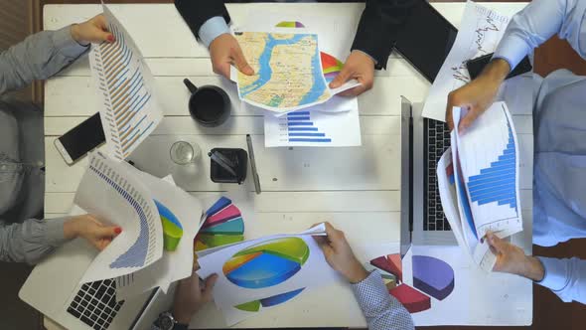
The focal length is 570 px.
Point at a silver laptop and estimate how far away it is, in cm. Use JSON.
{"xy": [421, 179], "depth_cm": 130.1}
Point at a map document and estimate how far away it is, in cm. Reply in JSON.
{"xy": [283, 72], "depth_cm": 124.6}
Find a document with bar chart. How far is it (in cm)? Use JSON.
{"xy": [481, 182], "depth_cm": 112.0}
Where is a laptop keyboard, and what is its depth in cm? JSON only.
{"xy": [430, 175], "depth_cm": 129.7}
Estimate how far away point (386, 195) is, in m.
1.32
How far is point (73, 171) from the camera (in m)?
1.33
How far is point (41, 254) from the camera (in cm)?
127.7
